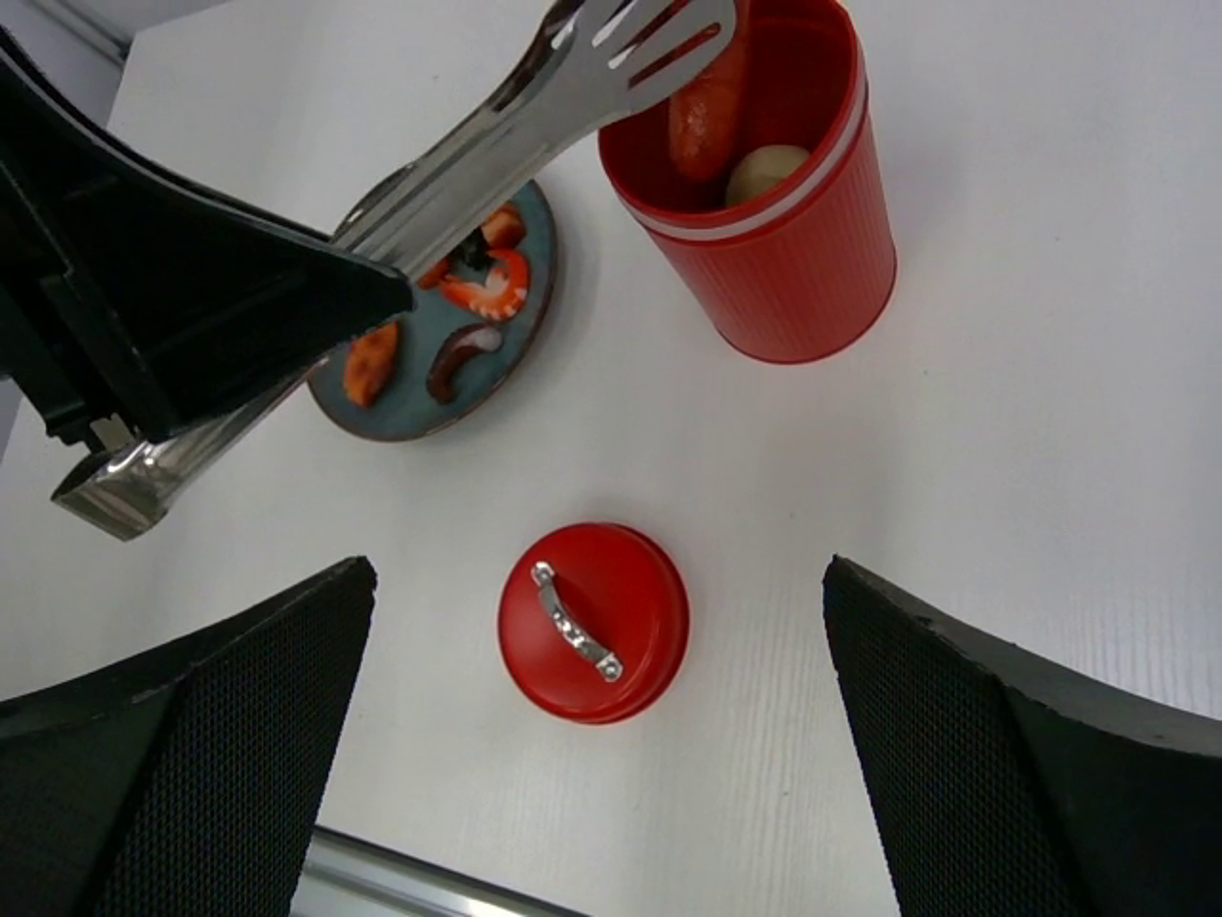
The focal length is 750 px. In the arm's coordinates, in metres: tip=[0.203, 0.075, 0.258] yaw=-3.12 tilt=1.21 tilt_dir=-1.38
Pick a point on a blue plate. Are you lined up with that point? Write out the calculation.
Blue plate: at (405, 411)
Going straight down, the gripper lands at: (807, 643)
Gap right in the picture ≈ -0.245 m
Gap up in the picture ≈ 0.153 m
Picture right, in the arm's axes = (cos(yaw), sin(yaw)) = (cos(-3.12), sin(-3.12)) = (-1.000, -0.022)
Picture up, in the arm's axes = (-sin(yaw), cos(yaw)) = (0.022, -1.000)
Move = gap right · picture right + gap up · picture up = -0.245 · (-1.000, -0.022) + 0.153 · (0.022, -1.000) = (0.248, -0.148) m
Target = tip + move = (0.203, 0.075) + (0.248, -0.148) = (0.451, -0.073) m
Distance to move = √(0.248² + (-0.148)²) = 0.289 m
Lined up (within 0.02 m)? 0.289 ≥ 0.02, so no
